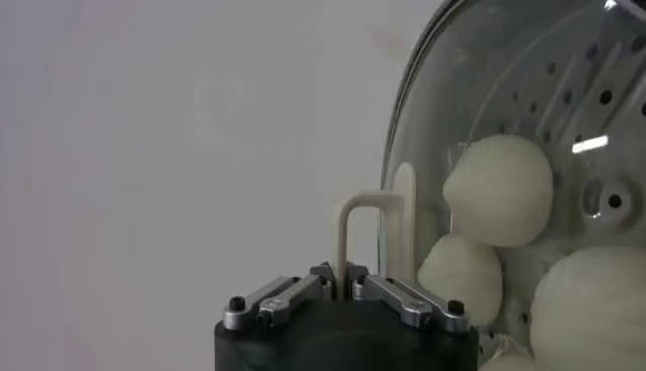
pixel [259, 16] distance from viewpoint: 52 cm
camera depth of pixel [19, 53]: 51 cm
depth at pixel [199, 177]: 50 cm
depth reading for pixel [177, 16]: 51 cm
